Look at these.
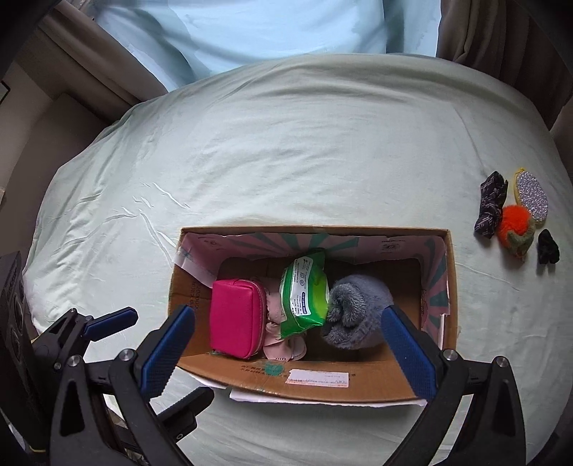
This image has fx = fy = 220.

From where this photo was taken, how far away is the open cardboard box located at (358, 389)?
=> Approximately 17.1 centimetres
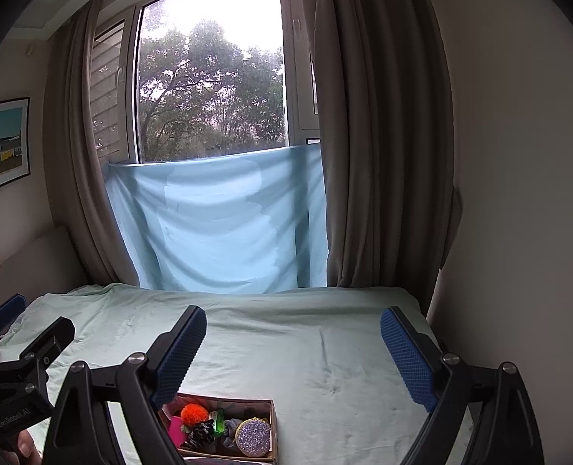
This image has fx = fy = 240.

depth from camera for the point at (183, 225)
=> Approximately 112.8 centimetres
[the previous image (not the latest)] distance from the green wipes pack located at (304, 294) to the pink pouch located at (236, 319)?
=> Approximately 9.0 centimetres
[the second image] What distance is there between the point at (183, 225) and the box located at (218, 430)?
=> Approximately 96.3 centimetres
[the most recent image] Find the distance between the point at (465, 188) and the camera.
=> Approximately 67.9 centimetres
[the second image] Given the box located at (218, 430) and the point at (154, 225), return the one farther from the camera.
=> The point at (154, 225)
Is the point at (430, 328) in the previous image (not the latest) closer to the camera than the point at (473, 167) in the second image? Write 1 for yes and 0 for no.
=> 1
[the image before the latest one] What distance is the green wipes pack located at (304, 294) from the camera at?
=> Approximately 23.8 centimetres
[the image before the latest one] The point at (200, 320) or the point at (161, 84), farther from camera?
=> The point at (161, 84)
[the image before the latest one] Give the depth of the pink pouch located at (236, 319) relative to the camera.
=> Approximately 25.4 centimetres
